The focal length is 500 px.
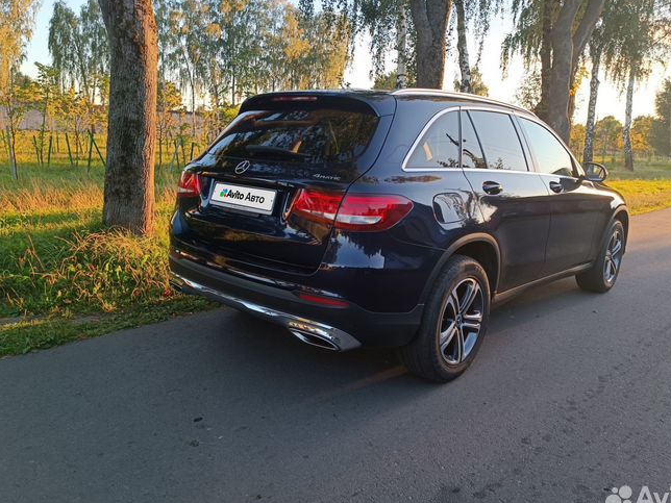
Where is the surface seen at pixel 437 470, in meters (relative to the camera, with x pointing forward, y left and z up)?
(2.39, -0.49, -1.04)

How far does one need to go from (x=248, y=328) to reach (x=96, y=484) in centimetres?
187

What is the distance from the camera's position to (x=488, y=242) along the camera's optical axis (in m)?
3.44

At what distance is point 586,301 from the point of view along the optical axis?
5177mm

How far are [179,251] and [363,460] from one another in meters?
1.92

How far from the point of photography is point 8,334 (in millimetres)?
3644

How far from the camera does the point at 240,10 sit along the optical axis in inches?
1495

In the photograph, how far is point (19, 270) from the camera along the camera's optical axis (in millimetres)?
4596

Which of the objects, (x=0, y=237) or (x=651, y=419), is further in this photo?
(x=0, y=237)

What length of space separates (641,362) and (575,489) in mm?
1821

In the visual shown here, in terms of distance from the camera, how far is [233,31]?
38.7 metres

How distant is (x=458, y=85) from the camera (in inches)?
765

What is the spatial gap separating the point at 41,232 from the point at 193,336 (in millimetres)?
2741

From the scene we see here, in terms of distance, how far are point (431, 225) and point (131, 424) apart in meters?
1.99

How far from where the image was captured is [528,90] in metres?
31.4

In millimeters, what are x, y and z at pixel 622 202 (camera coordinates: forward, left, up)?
(5622, -3261, 557)

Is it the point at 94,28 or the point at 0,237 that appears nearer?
the point at 0,237

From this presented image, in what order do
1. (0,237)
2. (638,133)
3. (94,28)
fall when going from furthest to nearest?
(638,133) > (94,28) > (0,237)

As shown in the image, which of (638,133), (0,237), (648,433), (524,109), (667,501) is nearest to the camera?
(667,501)

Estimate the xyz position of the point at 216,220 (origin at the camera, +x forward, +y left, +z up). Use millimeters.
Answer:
(3211, 767, 202)

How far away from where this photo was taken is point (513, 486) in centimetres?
229

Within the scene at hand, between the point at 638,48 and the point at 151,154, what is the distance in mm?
21901

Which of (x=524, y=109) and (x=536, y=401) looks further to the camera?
(x=524, y=109)
